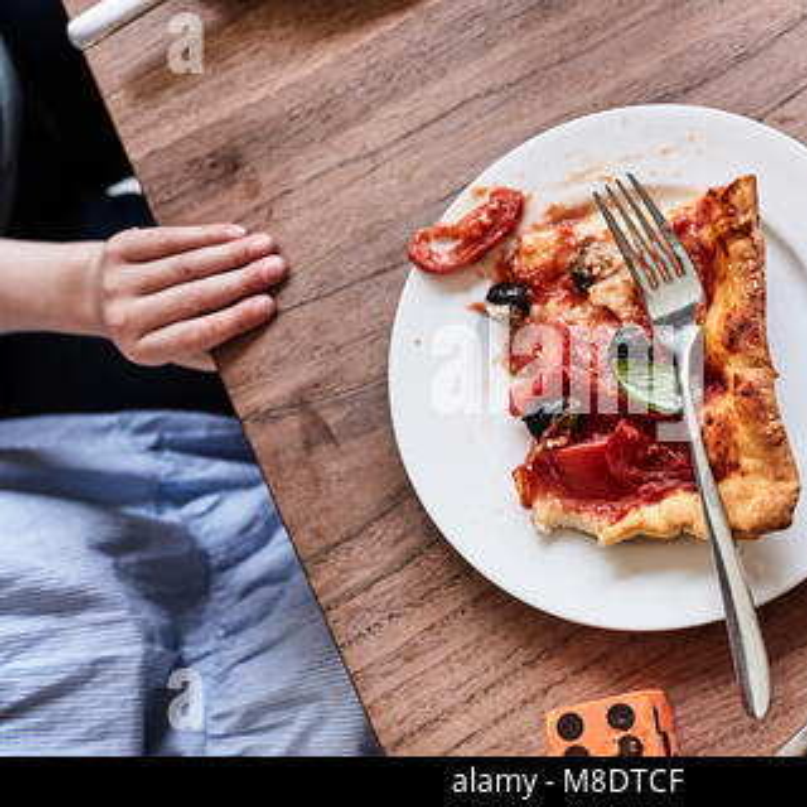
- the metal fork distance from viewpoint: 20.7 inches.
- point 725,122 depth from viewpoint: 21.5 inches.
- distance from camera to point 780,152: 21.3 inches.
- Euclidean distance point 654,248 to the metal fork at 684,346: 1.4 inches.
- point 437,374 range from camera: 21.8 inches.
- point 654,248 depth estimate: 20.9 inches.
